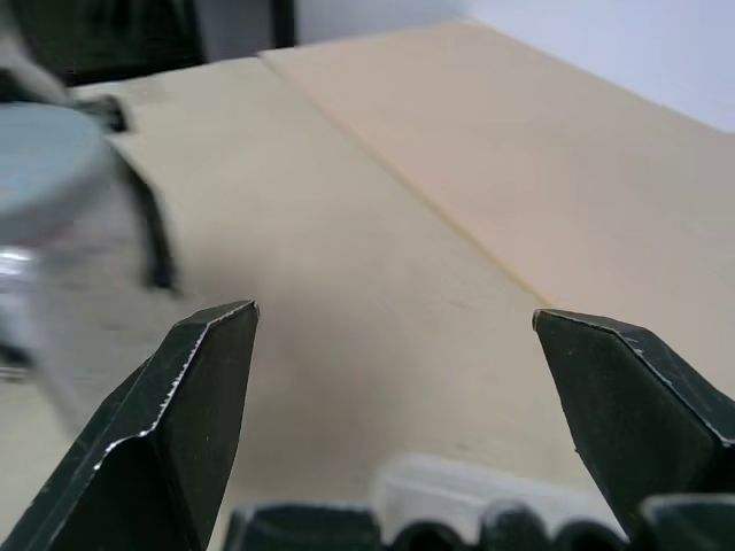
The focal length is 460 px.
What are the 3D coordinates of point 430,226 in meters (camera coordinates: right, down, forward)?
(0.054, -0.038, 0.361)

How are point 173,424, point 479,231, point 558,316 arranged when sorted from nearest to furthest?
point 173,424, point 558,316, point 479,231

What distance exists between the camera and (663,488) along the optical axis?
0.07 metres

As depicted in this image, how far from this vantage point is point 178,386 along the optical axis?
0.06 metres

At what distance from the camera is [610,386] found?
0.08 meters

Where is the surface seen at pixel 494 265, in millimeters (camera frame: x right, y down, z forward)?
(97, -7, 332)

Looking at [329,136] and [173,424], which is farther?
[329,136]

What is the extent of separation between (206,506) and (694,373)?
7.6cm

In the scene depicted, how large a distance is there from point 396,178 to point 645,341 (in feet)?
1.15

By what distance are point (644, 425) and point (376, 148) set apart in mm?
404

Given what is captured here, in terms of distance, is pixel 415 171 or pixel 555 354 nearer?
pixel 555 354

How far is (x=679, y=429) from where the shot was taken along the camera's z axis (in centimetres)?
6.2

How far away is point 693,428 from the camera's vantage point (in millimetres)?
60

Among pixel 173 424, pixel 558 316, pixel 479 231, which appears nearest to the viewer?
pixel 173 424

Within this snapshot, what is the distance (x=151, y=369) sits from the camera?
6.6cm

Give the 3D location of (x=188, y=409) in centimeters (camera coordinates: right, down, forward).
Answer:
(-2.5, 1.9, 6.5)

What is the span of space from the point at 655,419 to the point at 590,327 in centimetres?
2.0

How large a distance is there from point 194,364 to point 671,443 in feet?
0.23

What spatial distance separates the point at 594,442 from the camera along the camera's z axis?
8.1 centimetres

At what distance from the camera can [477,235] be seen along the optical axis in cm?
35.6

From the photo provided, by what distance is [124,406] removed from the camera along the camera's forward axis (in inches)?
2.38

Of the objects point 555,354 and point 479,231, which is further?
point 479,231
